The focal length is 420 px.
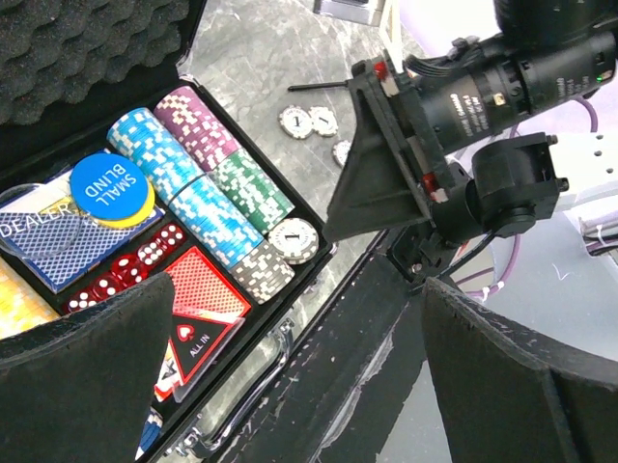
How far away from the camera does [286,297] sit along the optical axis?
0.34 meters

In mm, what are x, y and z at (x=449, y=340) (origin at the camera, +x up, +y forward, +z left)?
(-31, 116, -40)

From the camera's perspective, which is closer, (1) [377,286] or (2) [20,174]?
(2) [20,174]

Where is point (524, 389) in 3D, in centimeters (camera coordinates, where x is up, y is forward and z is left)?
(-2.9, 7.6, -4.0)

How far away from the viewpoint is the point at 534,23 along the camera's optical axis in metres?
0.20

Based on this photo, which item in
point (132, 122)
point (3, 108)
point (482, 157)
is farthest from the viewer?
point (482, 157)

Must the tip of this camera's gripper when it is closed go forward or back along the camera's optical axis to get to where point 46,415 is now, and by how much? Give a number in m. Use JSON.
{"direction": "back", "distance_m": 0.073}

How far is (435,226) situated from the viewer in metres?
0.48

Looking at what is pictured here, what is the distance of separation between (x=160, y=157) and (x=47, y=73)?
3.36 inches

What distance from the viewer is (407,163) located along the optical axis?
0.26 m

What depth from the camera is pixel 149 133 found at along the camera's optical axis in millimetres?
311

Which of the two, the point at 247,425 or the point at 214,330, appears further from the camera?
the point at 247,425

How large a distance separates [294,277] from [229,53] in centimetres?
25.3

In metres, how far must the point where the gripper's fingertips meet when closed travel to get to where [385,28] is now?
0.17

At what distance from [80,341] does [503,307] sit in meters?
0.53

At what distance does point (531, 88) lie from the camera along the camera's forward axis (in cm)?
23.5

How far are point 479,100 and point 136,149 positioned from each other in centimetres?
23.7

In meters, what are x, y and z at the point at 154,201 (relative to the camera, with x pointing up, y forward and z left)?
(0.023, 0.318, 0.117)

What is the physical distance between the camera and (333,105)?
0.49 meters

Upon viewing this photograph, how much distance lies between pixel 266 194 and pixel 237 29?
223 mm

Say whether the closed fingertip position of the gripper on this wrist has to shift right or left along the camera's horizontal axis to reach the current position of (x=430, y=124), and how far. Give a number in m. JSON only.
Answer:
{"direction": "right", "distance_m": 0.076}

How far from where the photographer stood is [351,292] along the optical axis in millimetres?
413

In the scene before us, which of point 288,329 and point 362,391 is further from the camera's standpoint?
point 362,391

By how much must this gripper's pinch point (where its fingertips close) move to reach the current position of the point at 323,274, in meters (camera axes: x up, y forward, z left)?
(-0.023, 0.255, -0.019)

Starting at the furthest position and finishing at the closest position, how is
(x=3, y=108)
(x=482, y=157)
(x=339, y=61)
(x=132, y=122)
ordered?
(x=339, y=61), (x=482, y=157), (x=132, y=122), (x=3, y=108)

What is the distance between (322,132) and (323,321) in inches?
8.16

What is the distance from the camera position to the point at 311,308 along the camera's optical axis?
0.39 m
